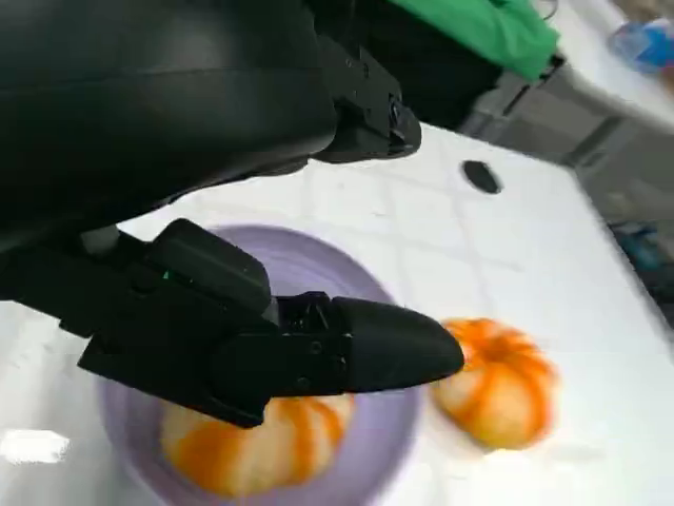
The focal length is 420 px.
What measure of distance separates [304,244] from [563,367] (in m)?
0.274

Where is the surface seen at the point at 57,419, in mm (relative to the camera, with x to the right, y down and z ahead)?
(-150, 87, 216)

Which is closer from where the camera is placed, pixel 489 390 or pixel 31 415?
pixel 31 415

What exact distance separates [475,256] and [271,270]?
228mm

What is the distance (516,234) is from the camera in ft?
1.599

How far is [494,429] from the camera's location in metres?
0.289

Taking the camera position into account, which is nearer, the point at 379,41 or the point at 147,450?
the point at 147,450

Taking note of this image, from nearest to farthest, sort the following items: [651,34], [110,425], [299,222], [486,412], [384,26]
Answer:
1. [110,425]
2. [486,412]
3. [299,222]
4. [384,26]
5. [651,34]

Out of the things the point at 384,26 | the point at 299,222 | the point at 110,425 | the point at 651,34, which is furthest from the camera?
the point at 651,34

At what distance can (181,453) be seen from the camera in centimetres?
20.9

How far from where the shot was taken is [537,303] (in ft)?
1.410

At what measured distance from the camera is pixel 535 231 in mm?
508

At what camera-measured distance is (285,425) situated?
0.222m

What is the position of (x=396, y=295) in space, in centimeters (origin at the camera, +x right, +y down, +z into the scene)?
(4.6, 3.5, 35.8)

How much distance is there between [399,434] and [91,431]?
6.98 inches

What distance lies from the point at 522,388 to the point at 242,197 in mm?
265

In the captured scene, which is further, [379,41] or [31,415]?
[379,41]

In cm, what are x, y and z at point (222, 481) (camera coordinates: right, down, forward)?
(-6.0, 11.4, 20.7)

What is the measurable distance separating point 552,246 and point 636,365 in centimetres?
15.6

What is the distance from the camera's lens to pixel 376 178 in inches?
17.41

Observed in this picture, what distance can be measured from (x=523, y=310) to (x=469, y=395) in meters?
0.158

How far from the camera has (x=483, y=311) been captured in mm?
390

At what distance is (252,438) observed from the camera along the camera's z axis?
213mm
